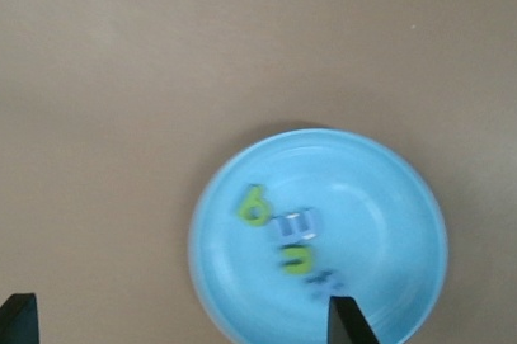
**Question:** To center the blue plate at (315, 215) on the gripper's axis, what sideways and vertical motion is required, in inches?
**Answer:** 3.7 inches right / 0.9 inches down

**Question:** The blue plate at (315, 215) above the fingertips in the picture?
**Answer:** yes

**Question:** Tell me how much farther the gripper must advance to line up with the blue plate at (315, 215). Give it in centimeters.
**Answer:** 24.5 centimeters

